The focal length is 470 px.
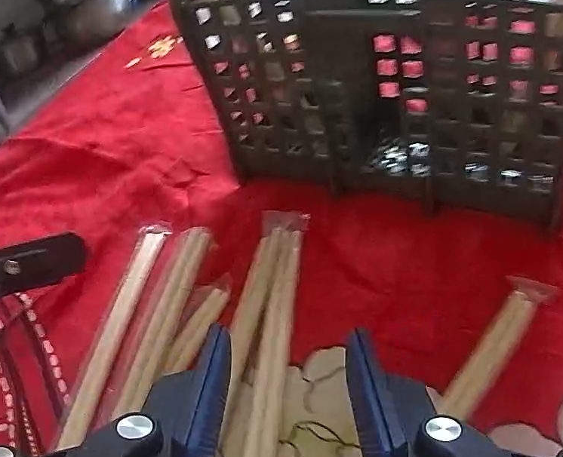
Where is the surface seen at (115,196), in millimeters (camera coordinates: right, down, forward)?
(-99, -19, 263)

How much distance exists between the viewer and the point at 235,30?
18.8cm

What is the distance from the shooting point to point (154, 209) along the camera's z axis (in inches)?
9.79

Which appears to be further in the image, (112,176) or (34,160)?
(34,160)

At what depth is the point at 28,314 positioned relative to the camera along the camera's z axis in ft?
0.693

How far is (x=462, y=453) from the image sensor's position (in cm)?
6.9

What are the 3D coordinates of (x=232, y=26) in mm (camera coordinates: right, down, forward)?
(-22, -88, 188)

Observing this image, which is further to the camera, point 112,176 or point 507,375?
point 112,176

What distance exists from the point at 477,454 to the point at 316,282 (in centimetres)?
12.5

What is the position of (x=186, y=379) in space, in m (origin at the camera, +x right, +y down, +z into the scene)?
(-0.021, 0.033, 0.097)

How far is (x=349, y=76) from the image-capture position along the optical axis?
0.184m

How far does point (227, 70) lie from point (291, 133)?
0.144ft

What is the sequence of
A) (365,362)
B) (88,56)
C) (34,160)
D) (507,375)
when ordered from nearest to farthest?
(365,362), (507,375), (34,160), (88,56)

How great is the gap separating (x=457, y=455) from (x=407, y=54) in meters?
0.142

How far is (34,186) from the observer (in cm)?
30.7

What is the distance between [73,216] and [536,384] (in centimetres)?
25.7

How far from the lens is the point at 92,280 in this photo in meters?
0.222

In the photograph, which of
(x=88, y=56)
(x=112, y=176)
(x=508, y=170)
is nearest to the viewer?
(x=508, y=170)

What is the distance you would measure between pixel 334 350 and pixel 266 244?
0.064 metres

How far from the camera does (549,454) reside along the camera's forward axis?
120mm

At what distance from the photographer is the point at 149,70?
40.5 cm

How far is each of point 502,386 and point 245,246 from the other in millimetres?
128
